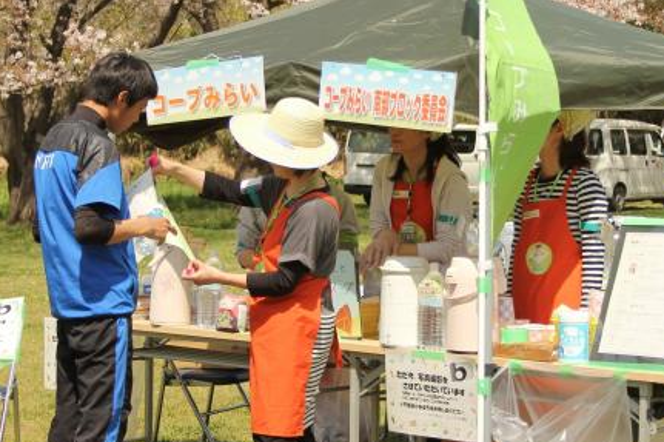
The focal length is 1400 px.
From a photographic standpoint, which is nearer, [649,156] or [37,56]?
[37,56]

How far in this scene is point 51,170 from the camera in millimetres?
4535

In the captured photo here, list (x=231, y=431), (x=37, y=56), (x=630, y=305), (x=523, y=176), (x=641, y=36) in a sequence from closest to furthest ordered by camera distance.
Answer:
(x=523, y=176) → (x=630, y=305) → (x=641, y=36) → (x=231, y=431) → (x=37, y=56)

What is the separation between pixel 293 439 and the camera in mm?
4805

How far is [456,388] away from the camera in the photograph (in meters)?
5.10

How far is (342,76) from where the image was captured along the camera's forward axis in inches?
208

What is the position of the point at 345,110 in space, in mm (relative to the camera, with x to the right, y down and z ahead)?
(52, -417, 5258)

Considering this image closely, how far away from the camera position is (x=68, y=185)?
4533 millimetres

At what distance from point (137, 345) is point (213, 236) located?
12.5 metres

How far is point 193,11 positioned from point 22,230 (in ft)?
13.5

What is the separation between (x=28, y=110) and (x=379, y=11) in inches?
725

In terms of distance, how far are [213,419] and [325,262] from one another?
10.7ft

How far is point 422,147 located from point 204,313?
3.90 ft

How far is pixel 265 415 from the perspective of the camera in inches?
187

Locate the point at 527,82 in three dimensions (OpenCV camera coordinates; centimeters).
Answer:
(57, -40, 404)

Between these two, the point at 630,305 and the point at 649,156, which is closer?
the point at 630,305

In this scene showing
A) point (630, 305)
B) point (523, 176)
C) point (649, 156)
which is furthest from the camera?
point (649, 156)

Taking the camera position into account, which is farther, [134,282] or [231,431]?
[231,431]

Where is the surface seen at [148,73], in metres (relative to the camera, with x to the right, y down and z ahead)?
(-0.61, -0.49, 4.67)

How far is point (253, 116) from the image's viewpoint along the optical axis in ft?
16.6

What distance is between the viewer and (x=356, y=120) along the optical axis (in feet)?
17.2

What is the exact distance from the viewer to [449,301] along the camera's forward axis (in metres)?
5.18

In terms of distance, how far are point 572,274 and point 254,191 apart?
1363 millimetres
